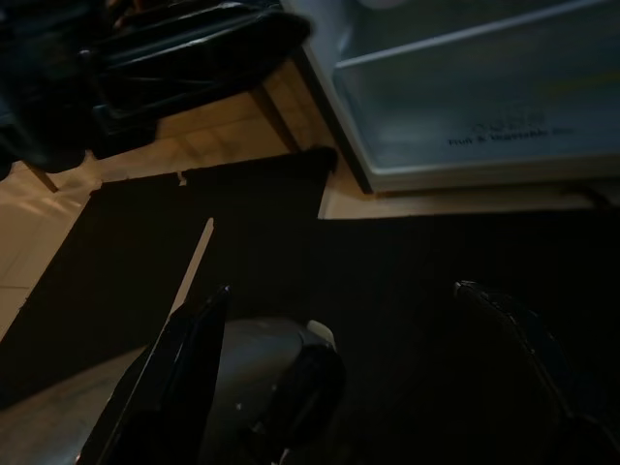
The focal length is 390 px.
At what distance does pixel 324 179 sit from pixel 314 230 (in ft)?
0.44

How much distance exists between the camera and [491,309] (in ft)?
0.29

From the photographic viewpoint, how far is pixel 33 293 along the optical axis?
100.3 centimetres

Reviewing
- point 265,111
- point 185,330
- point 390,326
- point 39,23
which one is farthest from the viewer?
point 265,111

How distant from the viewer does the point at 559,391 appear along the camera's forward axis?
0.07 meters

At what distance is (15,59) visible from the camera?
12.6cm

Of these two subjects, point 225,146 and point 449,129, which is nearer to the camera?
point 449,129

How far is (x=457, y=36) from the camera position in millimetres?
473

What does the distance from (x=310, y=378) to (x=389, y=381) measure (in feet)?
0.91

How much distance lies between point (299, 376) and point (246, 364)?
0.143ft

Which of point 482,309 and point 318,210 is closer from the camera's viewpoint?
point 482,309

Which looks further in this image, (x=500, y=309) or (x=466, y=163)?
(x=466, y=163)

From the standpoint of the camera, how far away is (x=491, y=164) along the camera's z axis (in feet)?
1.96

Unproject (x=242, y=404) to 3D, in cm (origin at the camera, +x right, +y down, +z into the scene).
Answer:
(-5.1, 13.1, 28.8)

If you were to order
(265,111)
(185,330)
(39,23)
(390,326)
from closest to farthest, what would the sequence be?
(185,330) → (39,23) → (390,326) → (265,111)

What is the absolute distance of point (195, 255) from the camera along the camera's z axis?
0.88 m

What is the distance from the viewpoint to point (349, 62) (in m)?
0.54

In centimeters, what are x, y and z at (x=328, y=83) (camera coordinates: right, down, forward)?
(2.4, -20.8, 56.3)

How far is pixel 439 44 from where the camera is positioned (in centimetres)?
48.6

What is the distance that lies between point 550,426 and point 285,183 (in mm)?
846

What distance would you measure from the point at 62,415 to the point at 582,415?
241mm

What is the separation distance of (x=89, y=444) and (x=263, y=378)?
9.65 inches

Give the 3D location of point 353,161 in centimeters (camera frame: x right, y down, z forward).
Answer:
(7.2, -11.7, 68.9)
